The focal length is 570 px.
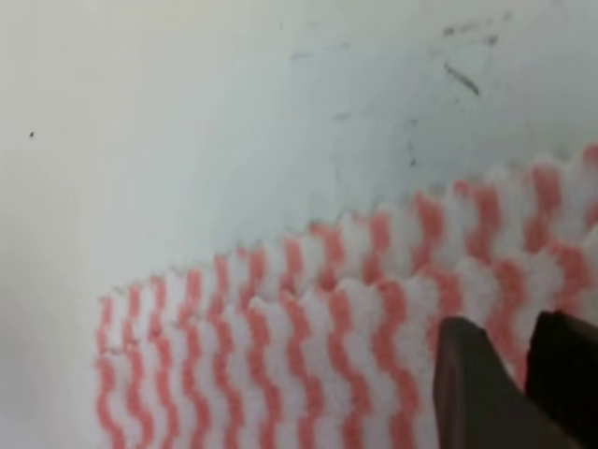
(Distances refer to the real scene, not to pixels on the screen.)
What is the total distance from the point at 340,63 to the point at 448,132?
0.147 feet

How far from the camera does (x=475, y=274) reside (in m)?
0.147

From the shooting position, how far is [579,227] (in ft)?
0.449

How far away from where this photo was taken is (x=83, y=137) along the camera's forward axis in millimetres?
251

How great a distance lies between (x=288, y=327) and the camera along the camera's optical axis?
0.577ft

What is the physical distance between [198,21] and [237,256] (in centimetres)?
9.7

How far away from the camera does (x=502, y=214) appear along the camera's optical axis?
0.147 m

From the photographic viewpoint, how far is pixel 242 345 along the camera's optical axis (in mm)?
184

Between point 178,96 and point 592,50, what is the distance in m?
0.142

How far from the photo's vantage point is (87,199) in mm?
242

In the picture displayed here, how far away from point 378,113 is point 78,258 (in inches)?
5.57

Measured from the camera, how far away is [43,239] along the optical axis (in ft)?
0.837

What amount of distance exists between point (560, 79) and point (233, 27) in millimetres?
117

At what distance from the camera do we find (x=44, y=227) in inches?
10.08

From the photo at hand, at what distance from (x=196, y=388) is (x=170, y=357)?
0.016 m

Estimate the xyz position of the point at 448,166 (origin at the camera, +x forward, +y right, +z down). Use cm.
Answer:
(15.7, 4.4, -2.1)

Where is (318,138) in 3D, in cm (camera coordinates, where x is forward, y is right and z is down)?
(18.2, 1.0, -3.3)

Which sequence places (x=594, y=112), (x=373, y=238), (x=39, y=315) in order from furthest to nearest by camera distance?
(x=39, y=315)
(x=373, y=238)
(x=594, y=112)

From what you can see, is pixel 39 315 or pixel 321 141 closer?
pixel 321 141

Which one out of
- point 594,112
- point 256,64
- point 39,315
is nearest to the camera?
point 594,112

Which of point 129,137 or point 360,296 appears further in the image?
point 129,137

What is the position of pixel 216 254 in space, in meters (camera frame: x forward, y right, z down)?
(0.198, -0.025, 0.005)

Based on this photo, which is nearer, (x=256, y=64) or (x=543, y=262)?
(x=543, y=262)
